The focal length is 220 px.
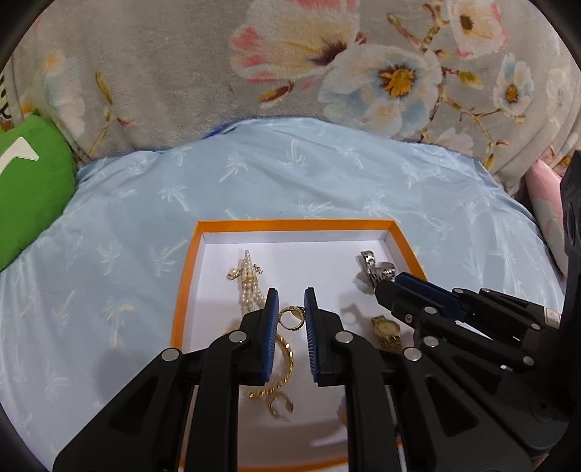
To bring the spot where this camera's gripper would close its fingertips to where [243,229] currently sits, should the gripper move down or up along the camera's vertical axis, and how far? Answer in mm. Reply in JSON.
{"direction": "up", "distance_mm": 41}

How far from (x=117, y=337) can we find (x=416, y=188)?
0.405m

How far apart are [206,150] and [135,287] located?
223 millimetres

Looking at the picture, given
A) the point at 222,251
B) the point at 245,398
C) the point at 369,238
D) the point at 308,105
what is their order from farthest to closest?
the point at 308,105
the point at 369,238
the point at 222,251
the point at 245,398

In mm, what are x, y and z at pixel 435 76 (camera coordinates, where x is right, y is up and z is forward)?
(243, 269, 243)

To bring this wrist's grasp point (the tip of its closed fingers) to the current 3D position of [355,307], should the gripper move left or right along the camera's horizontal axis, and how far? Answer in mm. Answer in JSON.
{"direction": "right", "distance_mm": 57}

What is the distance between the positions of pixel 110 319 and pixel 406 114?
1.670 ft

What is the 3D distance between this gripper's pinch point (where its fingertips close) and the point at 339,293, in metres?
0.079

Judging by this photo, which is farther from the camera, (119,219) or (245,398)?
(119,219)

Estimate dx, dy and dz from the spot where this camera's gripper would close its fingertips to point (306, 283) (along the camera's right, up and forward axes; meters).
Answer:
(0.014, -0.009, 0.068)

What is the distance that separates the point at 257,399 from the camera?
124 mm

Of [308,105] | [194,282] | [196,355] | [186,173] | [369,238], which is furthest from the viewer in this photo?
[308,105]

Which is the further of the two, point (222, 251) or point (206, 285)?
point (222, 251)

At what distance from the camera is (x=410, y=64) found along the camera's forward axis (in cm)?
23.2

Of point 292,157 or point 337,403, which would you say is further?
point 292,157

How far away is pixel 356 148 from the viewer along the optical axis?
0.310 m

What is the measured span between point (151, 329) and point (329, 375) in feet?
0.519

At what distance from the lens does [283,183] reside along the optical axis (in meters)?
0.276

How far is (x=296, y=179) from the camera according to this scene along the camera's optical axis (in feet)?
0.912

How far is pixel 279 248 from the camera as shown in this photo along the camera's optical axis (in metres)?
0.223

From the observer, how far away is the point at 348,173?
28.4cm

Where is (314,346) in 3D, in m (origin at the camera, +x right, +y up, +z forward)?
(0.009, -0.042, 0.077)

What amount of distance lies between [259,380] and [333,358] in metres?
0.028

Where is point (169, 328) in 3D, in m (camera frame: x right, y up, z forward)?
(-0.100, -0.077, 0.153)

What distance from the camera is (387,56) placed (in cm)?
23.0

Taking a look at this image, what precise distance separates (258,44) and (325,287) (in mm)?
317

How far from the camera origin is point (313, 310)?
0.319ft
